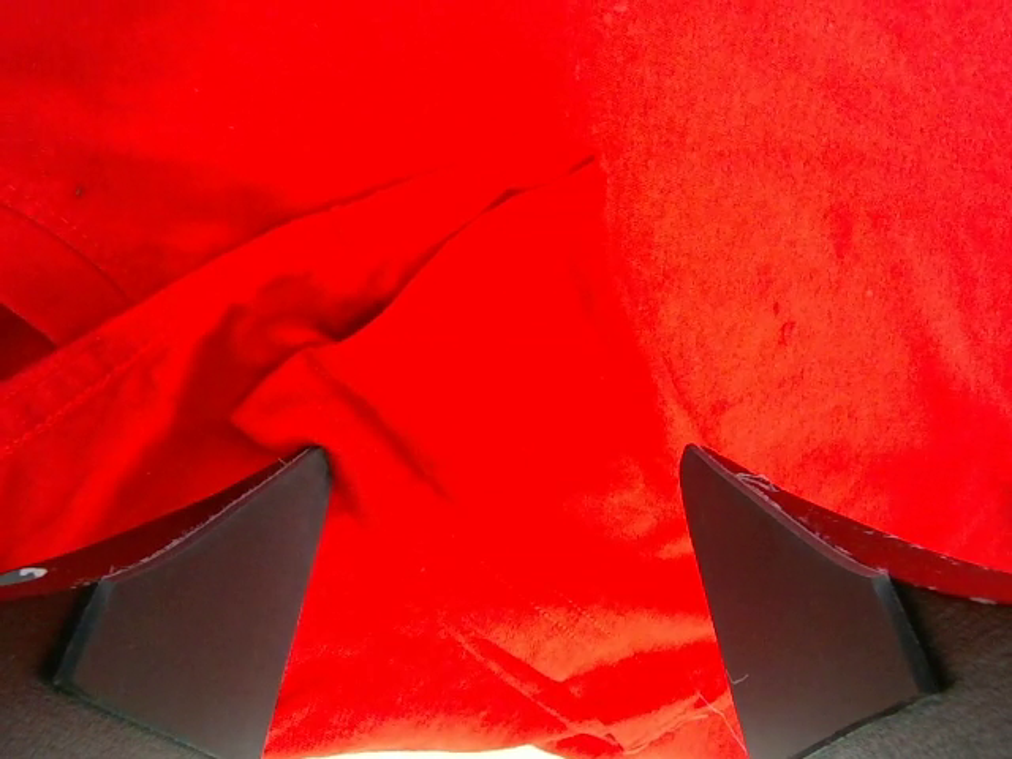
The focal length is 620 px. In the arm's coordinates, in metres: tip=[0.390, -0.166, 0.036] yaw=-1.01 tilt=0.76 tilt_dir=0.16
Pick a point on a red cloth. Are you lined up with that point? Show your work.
Red cloth: at (301, 222)
Going straight down, the gripper lands at: (481, 441)
Offset right in the picture ≈ -0.042 m
Offset up in the picture ≈ 0.056 m
Picture right, in the arm's axes = (cos(yaw), sin(yaw)) = (cos(-1.01), sin(-1.01)) = (0.532, -0.847)
Picture up, in the arm's axes = (-sin(yaw), cos(yaw)) = (0.847, 0.532)
Move = offset right × picture right + offset up × picture up = -0.042 × (0.532, -0.847) + 0.056 × (0.847, 0.532) = (0.025, 0.065) m
New position = tip + move = (0.390, -0.166) + (0.025, 0.065) = (0.415, -0.101) m
Length of the move = √(0.025² + 0.065²) = 0.070 m
Lined up (within 0.02 m)? 0.070 ≥ 0.02, so no
